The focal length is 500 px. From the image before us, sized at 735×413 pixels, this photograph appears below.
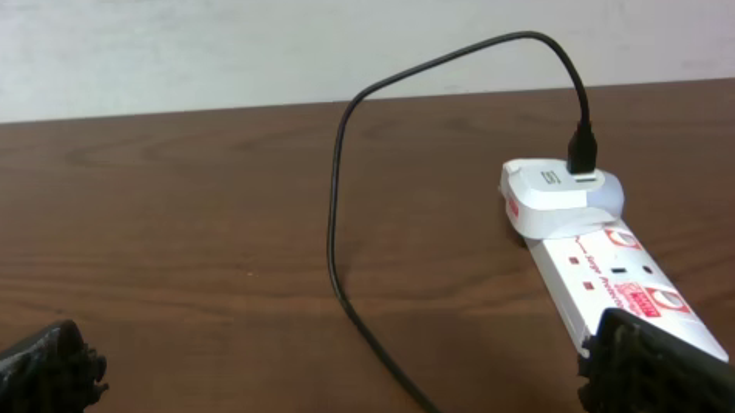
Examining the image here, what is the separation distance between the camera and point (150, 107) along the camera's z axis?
1.979ft

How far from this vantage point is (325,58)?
1.880 ft

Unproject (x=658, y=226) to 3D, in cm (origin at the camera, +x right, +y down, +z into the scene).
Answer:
(21.2, 1.4, 38.4)

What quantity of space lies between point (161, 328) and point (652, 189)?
0.39 metres

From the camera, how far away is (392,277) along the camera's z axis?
0.35 meters

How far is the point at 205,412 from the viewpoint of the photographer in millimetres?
269

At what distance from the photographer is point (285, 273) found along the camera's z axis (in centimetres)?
35.8

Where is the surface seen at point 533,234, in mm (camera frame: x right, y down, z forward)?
(109, 18, 343)

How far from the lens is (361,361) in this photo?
29.3cm

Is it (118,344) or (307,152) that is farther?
(307,152)

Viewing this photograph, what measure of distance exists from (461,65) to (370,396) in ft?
1.42

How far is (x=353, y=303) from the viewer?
330 mm

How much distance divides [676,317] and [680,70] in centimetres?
43.7

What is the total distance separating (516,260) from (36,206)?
423 mm

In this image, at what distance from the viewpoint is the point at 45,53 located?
1.847 feet

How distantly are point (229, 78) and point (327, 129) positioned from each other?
145 mm

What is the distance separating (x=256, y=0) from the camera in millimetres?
536

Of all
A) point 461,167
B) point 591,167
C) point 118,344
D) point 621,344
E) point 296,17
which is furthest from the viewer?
point 296,17

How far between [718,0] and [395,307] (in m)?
0.52

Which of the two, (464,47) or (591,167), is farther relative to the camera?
(464,47)

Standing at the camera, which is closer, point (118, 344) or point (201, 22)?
point (118, 344)

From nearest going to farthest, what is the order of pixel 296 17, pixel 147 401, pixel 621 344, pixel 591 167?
pixel 621 344, pixel 147 401, pixel 591 167, pixel 296 17

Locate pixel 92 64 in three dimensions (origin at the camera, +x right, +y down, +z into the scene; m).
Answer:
(-0.332, -0.171, 0.571)
